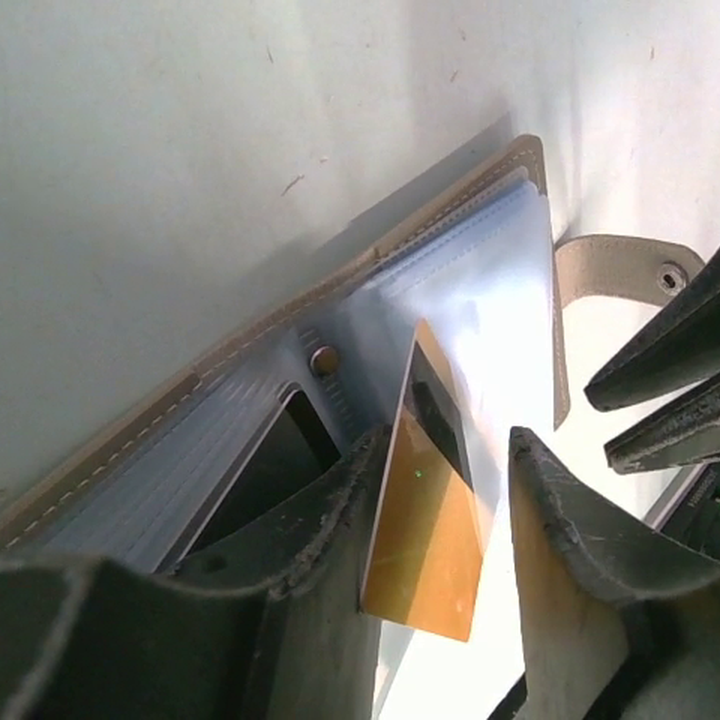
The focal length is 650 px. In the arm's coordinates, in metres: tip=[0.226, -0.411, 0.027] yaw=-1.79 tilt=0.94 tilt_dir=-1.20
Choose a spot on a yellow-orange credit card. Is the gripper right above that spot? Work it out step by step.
Yellow-orange credit card: pixel (422, 573)
Going straight down, the gripper lands at: (448, 439)
Gap right in the picture ≈ -0.023 m
Gap up in the picture ≈ -0.017 m
Picture right, in the arm's axes = (cos(yaw), sin(yaw)) = (cos(-1.79), sin(-1.79)) = (-0.217, -0.976)
Picture up, in the arm's axes = (-sin(yaw), cos(yaw)) = (0.976, -0.217)
Move = gap right × picture right + gap up × picture up = -0.023 × (-0.217, -0.976) + (-0.017) × (0.976, -0.217) = (-0.012, 0.026) m
Goal = tip + move = (0.226, -0.411) + (-0.012, 0.026) = (0.214, -0.385) m
Distance to move = √((-0.012)² + 0.026²) = 0.029 m
Lined up (within 0.02 m)? 0.029 ≥ 0.02, so no
